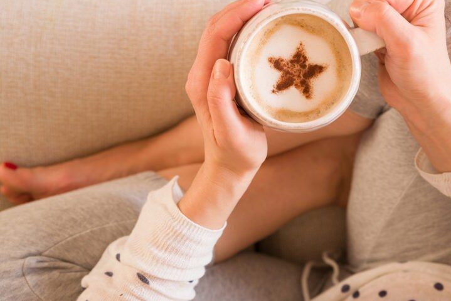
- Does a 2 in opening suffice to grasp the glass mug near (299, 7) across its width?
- no
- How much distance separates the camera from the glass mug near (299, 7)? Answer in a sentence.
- The z-distance from the camera to the glass mug near (299, 7) is 20.8 in.
